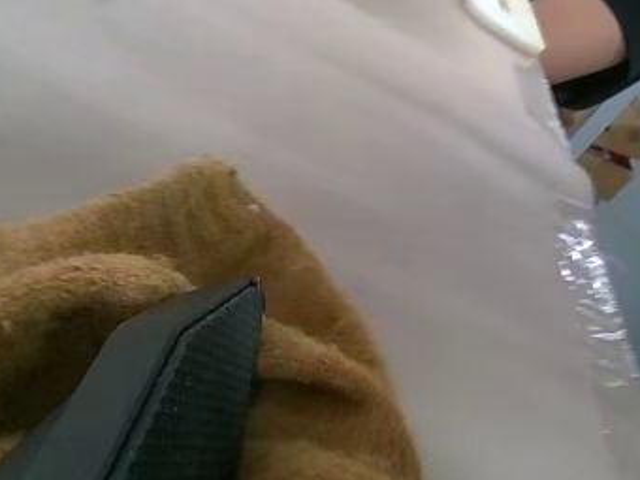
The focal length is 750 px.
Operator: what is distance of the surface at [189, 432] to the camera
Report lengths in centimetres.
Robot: It's 7.4 centimetres away.
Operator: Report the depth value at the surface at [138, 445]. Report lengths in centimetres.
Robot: It's roughly 6.5 centimetres from the lens.
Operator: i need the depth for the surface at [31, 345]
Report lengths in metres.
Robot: About 0.081 metres from the camera.
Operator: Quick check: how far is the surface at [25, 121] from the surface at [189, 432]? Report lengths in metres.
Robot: 0.082 metres
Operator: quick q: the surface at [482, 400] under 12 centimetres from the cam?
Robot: No.
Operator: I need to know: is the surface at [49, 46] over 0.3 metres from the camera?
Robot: No.
